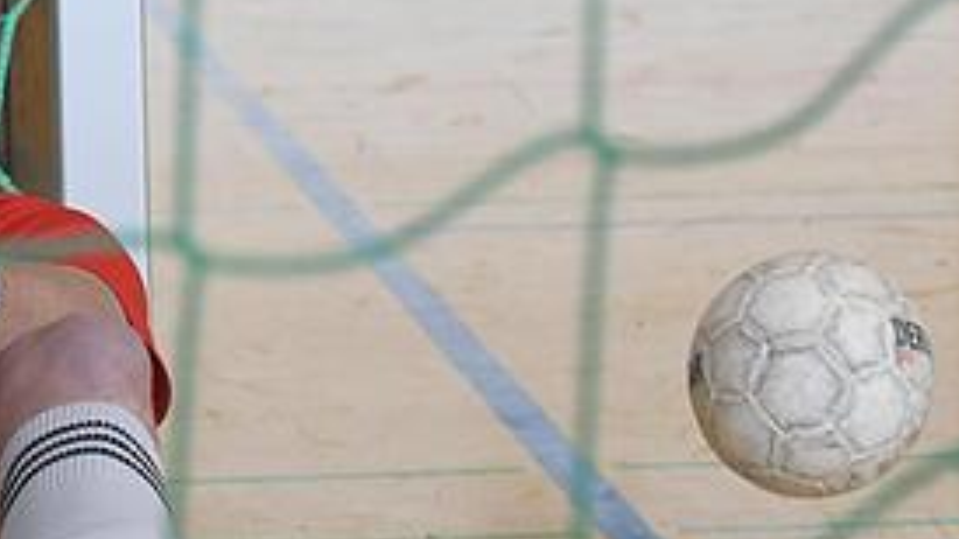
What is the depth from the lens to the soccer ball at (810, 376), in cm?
619.2
